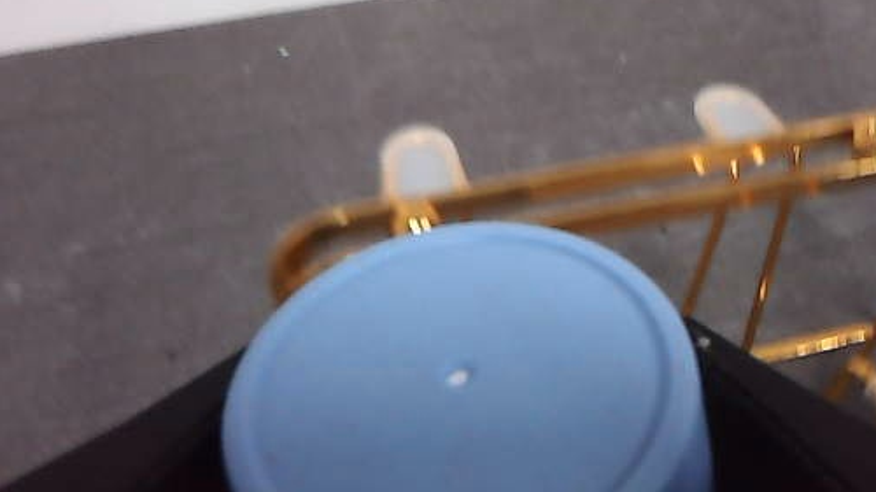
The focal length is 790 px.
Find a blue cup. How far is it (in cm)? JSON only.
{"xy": [466, 422], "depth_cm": 8.7}
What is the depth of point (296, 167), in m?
0.464
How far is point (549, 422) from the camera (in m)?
0.087
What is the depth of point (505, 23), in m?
0.596
